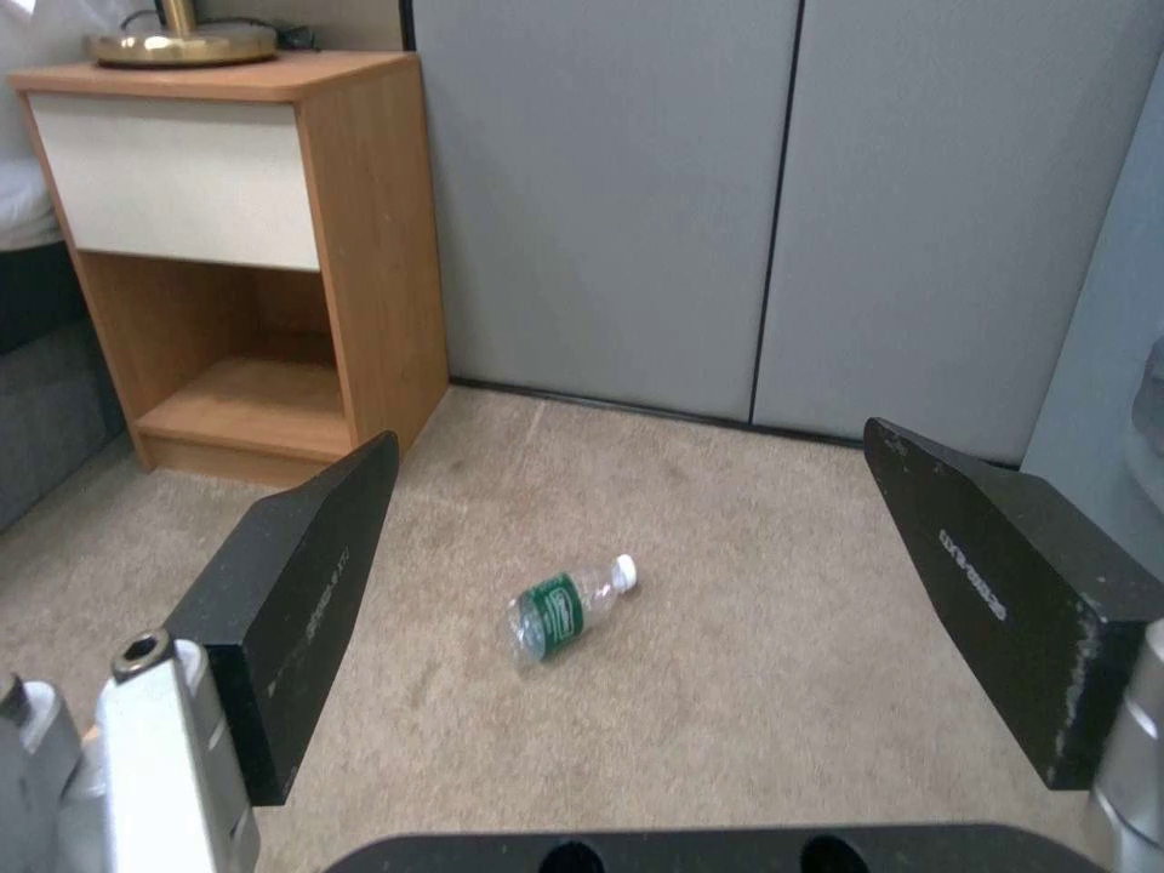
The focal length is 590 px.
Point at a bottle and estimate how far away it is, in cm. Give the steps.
Location: (563, 606)
Opposite edges: (513, 642), (632, 558)
Apparent size = √((632 - 513)² + (642 - 558)²) = 146 px
Real size ≈ 17.4 cm
Depth = focal length × real size / apparent size = 590 × 17.4 / 146 = 70.3 cm
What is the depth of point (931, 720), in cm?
61.6
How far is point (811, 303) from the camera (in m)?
0.89
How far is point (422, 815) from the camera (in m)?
0.55
